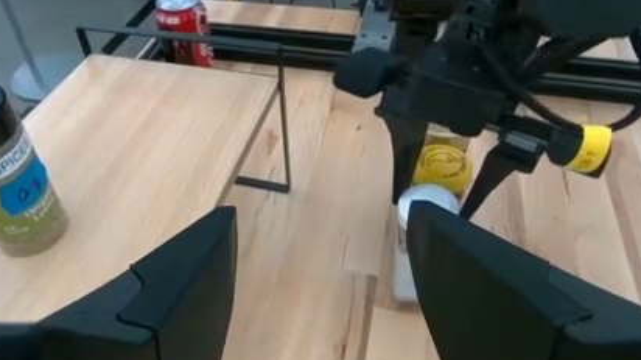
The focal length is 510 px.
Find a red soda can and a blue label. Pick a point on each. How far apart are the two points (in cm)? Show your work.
Red soda can: at (179, 8), depth: about 61.9 cm
Blue label: at (21, 192), depth: about 29.2 cm
Offset in the image plane: about 19.6 cm
Depth offset = 61.9 - 29.2 = 32.7 cm
Straight-line distance = sqrt(offset in the image plane^2 + depth offset^2) = sqrt(19.6^2 + 32.7^2) = 38.1 cm
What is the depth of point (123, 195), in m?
0.353
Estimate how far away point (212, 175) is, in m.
0.364
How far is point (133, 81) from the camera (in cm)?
45.9
